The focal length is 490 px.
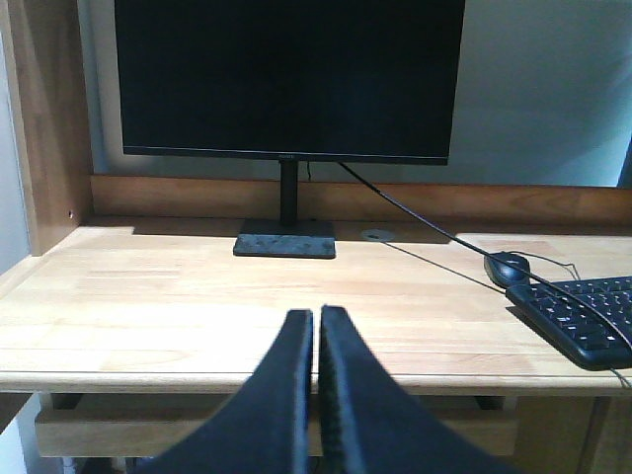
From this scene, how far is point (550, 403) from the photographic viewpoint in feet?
1.889

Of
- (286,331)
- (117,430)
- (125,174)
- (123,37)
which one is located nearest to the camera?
(286,331)

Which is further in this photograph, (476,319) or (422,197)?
(422,197)

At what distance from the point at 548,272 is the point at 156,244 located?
0.654 metres

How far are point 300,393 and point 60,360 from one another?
1.739ft

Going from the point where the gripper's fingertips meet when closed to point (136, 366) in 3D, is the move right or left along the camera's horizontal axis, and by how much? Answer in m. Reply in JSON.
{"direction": "left", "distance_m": 0.190}

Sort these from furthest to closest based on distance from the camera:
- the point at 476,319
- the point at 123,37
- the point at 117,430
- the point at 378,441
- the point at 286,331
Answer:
1. the point at 123,37
2. the point at 476,319
3. the point at 117,430
4. the point at 286,331
5. the point at 378,441

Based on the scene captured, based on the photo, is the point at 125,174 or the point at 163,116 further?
the point at 125,174

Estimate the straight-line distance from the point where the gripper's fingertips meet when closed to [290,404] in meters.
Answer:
0.045

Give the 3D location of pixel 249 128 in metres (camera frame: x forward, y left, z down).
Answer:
(0.804, 0.113, -0.150)

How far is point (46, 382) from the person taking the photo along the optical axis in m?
0.498

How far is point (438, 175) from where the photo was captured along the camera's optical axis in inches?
41.09

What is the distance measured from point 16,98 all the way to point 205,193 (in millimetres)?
366

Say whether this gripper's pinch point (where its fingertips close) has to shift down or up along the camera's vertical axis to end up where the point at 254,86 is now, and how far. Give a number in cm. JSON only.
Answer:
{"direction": "up", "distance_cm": 24.4}

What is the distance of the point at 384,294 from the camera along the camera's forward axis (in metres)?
0.700

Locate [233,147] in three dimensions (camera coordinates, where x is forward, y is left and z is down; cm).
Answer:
(81.1, 14.0, -12.0)

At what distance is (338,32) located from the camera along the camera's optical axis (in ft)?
2.516

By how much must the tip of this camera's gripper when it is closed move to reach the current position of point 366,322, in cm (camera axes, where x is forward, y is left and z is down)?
(50.4, -6.2, 10.0)

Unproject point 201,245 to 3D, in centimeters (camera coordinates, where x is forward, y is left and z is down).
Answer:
(84.5, 20.1, 4.4)

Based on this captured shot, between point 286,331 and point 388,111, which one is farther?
point 388,111

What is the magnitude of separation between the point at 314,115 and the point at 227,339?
0.398m

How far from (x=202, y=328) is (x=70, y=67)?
54.7 centimetres

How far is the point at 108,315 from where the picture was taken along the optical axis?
2.009 feet

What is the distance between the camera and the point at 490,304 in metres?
0.689

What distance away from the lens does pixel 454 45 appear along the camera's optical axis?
30.63 inches

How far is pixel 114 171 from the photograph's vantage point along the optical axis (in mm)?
987

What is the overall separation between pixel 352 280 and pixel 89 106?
2.003ft
